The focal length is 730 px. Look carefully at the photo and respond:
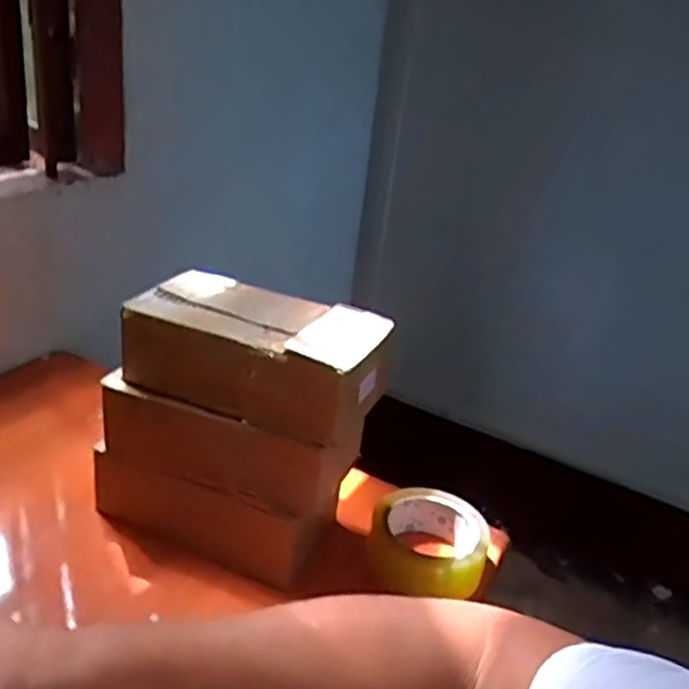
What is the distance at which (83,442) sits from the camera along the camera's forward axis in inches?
30.64

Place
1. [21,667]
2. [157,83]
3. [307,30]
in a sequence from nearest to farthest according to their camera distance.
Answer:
[21,667]
[307,30]
[157,83]

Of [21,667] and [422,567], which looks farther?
[422,567]

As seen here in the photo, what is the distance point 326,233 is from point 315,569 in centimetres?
46.7

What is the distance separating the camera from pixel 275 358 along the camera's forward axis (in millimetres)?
569

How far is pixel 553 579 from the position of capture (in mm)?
1768

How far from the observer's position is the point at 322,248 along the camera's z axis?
103.2cm

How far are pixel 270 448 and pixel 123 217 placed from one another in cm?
59.0

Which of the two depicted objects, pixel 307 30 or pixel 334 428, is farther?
pixel 307 30

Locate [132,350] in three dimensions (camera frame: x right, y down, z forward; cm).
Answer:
(-18.4, 0.5, 62.7)

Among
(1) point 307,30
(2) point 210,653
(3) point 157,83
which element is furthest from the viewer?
(3) point 157,83

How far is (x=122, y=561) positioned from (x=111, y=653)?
0.356 metres

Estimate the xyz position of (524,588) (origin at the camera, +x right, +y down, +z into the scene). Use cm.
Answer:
(44.6, 60.6, 179.9)

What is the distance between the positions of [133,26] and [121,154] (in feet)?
0.599

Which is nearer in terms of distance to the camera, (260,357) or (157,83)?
(260,357)

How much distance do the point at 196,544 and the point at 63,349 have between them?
1.462ft

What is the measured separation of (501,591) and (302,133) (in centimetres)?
134.1

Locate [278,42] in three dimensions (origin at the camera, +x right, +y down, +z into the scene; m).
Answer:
(-0.071, -0.326, 0.782)

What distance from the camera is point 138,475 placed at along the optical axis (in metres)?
0.659

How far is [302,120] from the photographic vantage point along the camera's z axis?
0.844 meters

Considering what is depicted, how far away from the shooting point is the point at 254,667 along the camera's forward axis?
32.0 centimetres

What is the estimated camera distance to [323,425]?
571 mm

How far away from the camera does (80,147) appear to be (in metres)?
1.059
